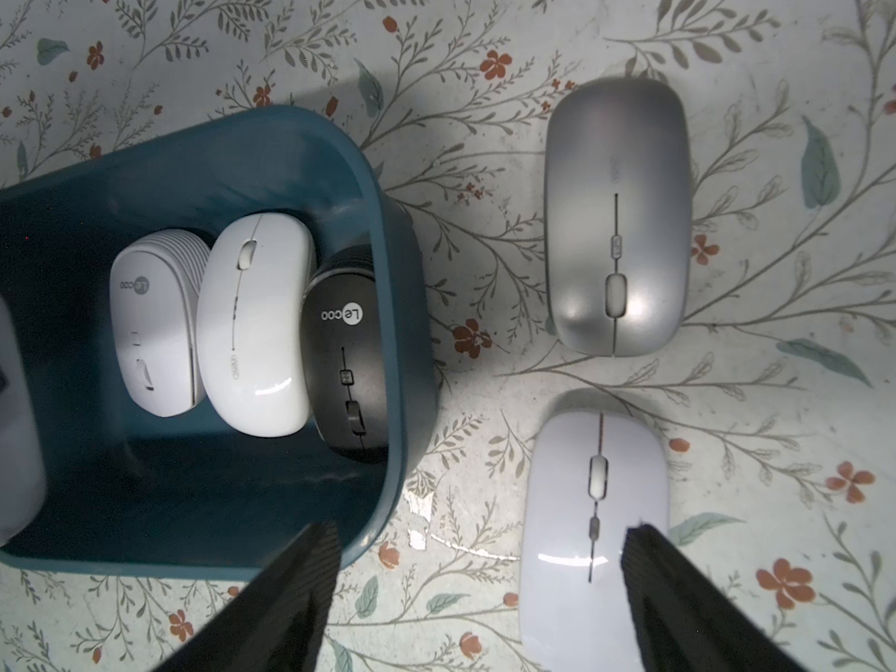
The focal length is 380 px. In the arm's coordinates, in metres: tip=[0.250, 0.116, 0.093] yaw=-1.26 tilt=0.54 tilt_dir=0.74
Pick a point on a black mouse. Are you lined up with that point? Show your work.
Black mouse: pixel (341, 320)
Going straight down, the gripper lands at: (526, 456)
Offset right in the picture ≈ -0.080 m
Offset up in the picture ≈ 0.055 m
Picture right, in the arm's axes = (cos(yaw), sin(yaw)) = (cos(-1.26), sin(-1.26)) = (0.306, -0.952)
Picture up, in the arm's axes = (-sin(yaw), cos(yaw)) = (0.952, 0.306)
Move = offset right * picture right + offset up * picture up = -0.080 * (0.306, -0.952) + 0.055 * (0.952, 0.306) = (0.028, 0.093) m
Target = tip + move = (0.250, 0.116) + (0.028, 0.093) = (0.278, 0.209) m
Distance to move = sqrt(0.028^2 + 0.093^2) = 0.097 m
Lined up (within 0.02 m)? 0.097 >= 0.02, so no
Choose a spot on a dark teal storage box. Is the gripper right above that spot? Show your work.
Dark teal storage box: pixel (184, 498)
Going straight down, the gripper lands at: (526, 456)
Offset right in the picture ≈ -0.195 m
Offset up in the picture ≈ -0.037 m
Picture right, in the arm's axes = (cos(yaw), sin(yaw)) = (cos(-1.26), sin(-1.26)) = (0.306, -0.952)
Picture up, in the arm's axes = (-sin(yaw), cos(yaw)) = (0.952, 0.306)
Move = offset right * picture right + offset up * picture up = -0.195 * (0.306, -0.952) + (-0.037) * (0.952, 0.306) = (-0.095, 0.174) m
Target = tip + move = (0.250, 0.116) + (-0.095, 0.174) = (0.155, 0.290) m
Distance to move = sqrt((-0.095)^2 + 0.174^2) = 0.198 m
Lined up (within 0.02 m)? 0.198 >= 0.02, so no
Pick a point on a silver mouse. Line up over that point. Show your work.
Silver mouse: pixel (617, 152)
Going straight down, the gripper lands at: (526, 456)
Offset right in the picture ≈ 0.037 m
Offset up in the picture ≈ 0.117 m
Picture right, in the arm's axes = (cos(yaw), sin(yaw)) = (cos(-1.26), sin(-1.26)) = (0.306, -0.952)
Picture up, in the arm's axes = (-sin(yaw), cos(yaw)) = (0.952, 0.306)
Move = offset right * picture right + offset up * picture up = 0.037 * (0.306, -0.952) + 0.117 * (0.952, 0.306) = (0.123, 0.001) m
Target = tip + move = (0.250, 0.116) + (0.123, 0.001) = (0.373, 0.117) m
Distance to move = sqrt(0.123^2 + 0.001^2) = 0.123 m
Already lined up (within 0.02 m)? 0.123 >= 0.02, so no
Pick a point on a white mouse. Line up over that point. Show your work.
White mouse: pixel (262, 260)
Going straight down, the gripper lands at: (526, 456)
Offset right in the picture ≈ -0.128 m
Offset up in the picture ≈ 0.083 m
Picture right, in the arm's axes = (cos(yaw), sin(yaw)) = (cos(-1.26), sin(-1.26)) = (0.306, -0.952)
Picture up, in the arm's axes = (-sin(yaw), cos(yaw)) = (0.952, 0.306)
Move = offset right * picture right + offset up * picture up = -0.128 * (0.306, -0.952) + 0.083 * (0.952, 0.306) = (0.040, 0.147) m
Target = tip + move = (0.250, 0.116) + (0.040, 0.147) = (0.290, 0.263) m
Distance to move = sqrt(0.040^2 + 0.147^2) = 0.152 m
Already lined up (within 0.02 m)? 0.152 >= 0.02, so no
